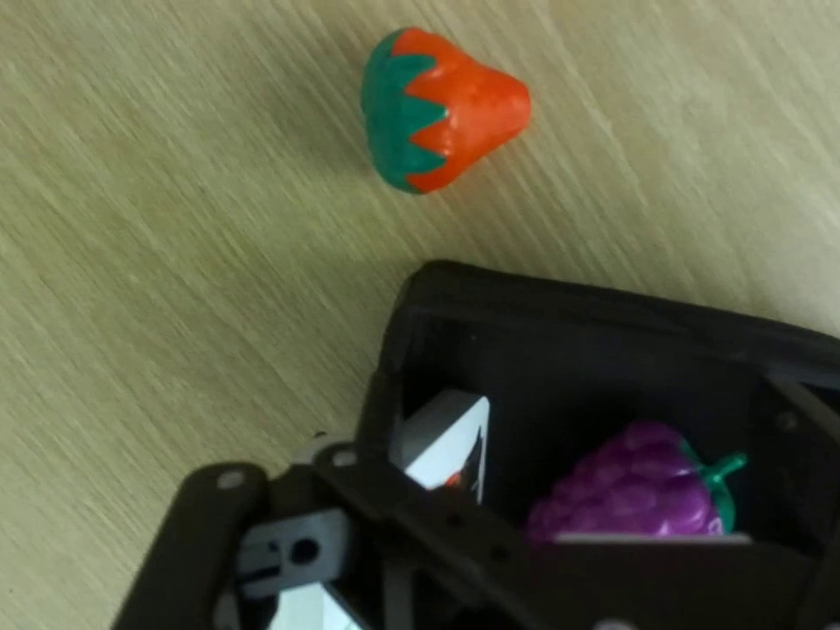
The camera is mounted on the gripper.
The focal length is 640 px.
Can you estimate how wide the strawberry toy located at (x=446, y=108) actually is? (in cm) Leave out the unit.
4.0
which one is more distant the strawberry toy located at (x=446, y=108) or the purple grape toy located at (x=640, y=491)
purple grape toy
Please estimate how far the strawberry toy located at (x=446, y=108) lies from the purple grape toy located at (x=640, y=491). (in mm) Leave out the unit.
126
